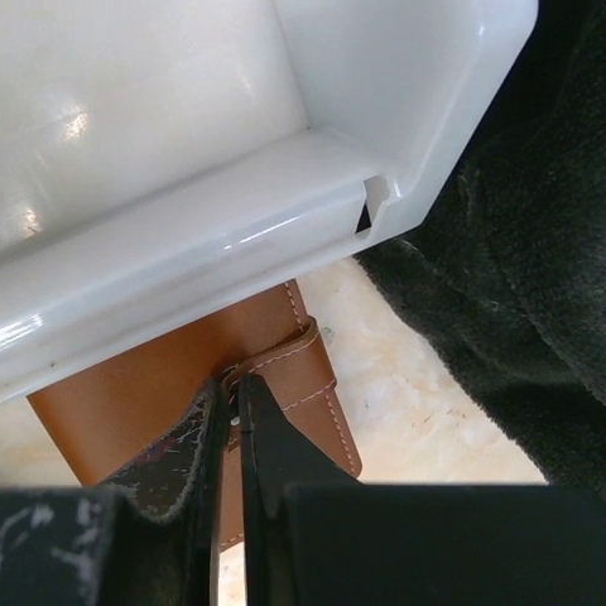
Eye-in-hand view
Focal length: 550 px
How far left or right of the fingertips is the wallet at 112,407, in centimetres? Use a full sentence.
Answer:
I need to move sideways to line up with the wallet at 112,407, and the move is 3.3 centimeters left.
What distance separates the wallet at 112,407 from the camera, in centimetres? Use a full sentence.
Answer:
Measured from the camera, the wallet at 112,407 is 14.6 centimeters away.
